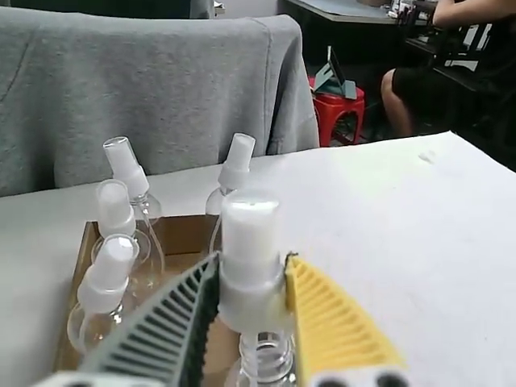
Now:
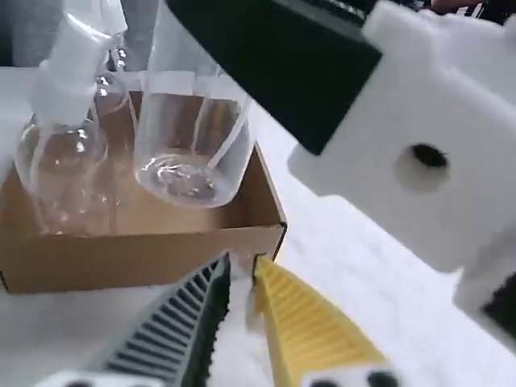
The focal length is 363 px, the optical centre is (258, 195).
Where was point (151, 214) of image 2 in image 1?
hidden
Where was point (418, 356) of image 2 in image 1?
out of view
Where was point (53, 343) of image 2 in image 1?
out of view
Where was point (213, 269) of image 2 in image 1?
on the gripper
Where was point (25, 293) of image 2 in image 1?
out of view
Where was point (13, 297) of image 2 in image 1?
out of view
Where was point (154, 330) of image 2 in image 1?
on the gripper
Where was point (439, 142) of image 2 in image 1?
out of view
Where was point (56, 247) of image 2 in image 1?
hidden
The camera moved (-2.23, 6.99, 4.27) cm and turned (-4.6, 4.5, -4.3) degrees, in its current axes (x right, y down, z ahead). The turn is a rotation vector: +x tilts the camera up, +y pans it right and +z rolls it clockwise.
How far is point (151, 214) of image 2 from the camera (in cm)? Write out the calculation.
In image 1: hidden, so can't triangulate
Depth by eye ~ 27.2 cm
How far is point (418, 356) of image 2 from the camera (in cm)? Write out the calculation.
In image 1: out of view, so can't triangulate
Depth by eye ~ 23.3 cm
